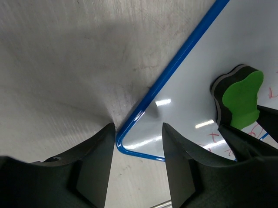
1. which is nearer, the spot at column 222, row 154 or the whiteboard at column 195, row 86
whiteboard at column 195, row 86
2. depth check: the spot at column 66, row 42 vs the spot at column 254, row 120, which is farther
spot at column 254, row 120
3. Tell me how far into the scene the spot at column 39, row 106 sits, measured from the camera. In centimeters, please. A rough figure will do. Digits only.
12
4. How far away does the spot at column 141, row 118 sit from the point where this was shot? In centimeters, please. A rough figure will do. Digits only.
16
